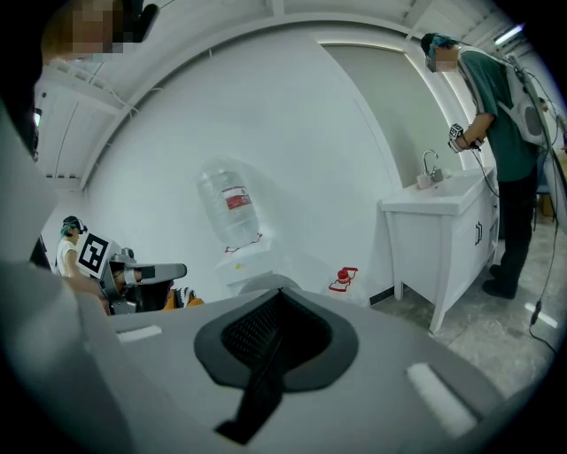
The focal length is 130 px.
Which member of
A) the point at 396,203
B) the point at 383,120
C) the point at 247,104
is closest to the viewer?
the point at 396,203

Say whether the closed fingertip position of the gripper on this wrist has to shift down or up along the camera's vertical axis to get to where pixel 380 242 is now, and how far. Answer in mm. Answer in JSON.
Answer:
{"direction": "down", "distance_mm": 96}

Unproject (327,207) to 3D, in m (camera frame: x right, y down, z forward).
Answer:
(0.312, -0.107, 0.874)

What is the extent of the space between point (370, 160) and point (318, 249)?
0.75 meters

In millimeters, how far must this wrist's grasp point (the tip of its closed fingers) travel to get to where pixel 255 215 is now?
708

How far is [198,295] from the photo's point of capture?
1.00 metres

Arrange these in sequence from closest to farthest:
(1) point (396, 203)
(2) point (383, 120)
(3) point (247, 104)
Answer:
(1) point (396, 203), (3) point (247, 104), (2) point (383, 120)

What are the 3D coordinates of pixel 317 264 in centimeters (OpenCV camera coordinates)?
(26.3, 30.0, 92.6)

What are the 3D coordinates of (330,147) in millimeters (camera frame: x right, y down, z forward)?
(343, -518, 825)

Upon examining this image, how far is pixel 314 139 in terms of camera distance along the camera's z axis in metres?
0.82

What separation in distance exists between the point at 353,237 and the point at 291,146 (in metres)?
0.76

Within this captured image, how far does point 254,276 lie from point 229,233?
0.28m

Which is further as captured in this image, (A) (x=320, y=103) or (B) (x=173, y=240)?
(B) (x=173, y=240)

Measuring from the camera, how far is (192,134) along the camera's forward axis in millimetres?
854

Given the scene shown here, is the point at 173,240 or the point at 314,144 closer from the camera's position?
the point at 314,144

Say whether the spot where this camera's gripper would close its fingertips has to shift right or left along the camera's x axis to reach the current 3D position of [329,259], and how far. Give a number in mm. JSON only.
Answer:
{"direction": "right", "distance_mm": 353}

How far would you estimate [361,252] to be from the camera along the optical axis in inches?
35.48

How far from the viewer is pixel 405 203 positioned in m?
0.63

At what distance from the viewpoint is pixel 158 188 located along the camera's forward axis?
3.008 ft

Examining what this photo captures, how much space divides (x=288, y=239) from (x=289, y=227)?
86 mm

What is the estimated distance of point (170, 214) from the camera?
930 mm

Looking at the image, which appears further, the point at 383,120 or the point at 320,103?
the point at 383,120

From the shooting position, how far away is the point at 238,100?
0.81 metres

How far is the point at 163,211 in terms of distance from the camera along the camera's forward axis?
93.3cm

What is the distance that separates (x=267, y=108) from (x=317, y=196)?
0.74 m

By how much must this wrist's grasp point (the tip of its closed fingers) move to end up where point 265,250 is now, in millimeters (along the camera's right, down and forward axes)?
(-70, 83, 548)

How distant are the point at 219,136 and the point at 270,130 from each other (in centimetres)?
38.5
